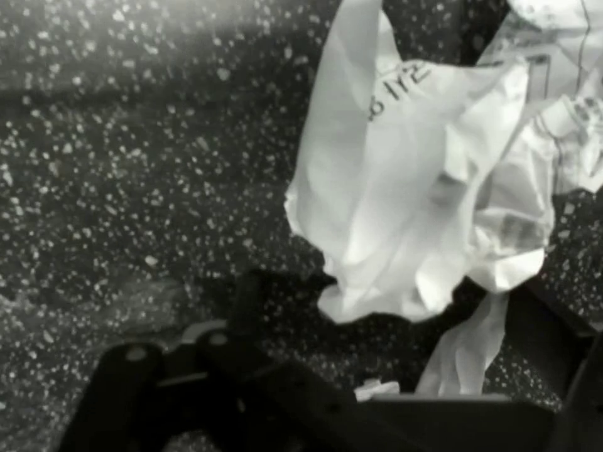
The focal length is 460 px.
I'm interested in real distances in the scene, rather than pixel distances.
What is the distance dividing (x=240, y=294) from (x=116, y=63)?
77mm

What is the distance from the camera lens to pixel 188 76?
0.448 feet

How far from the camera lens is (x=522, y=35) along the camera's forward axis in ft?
0.403

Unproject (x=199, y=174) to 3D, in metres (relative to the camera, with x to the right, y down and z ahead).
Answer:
(-0.033, -0.016, 0.148)

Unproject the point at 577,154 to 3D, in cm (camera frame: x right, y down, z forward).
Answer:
(6.7, -1.7, 11.2)

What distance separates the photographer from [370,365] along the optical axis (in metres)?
0.180

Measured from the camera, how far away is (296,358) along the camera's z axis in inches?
6.99

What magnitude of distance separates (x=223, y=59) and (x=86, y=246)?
0.079 m

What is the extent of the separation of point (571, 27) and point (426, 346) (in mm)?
115

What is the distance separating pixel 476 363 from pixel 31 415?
0.175 meters

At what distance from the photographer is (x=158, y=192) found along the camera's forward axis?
150mm

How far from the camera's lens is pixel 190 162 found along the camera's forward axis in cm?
14.7

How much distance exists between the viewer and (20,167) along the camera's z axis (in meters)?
0.146

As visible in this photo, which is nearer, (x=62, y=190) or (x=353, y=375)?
(x=62, y=190)

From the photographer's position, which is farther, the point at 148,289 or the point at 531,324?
the point at 148,289

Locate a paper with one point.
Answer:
(397, 175)

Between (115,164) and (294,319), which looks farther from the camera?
(294,319)

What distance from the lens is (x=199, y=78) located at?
137 mm
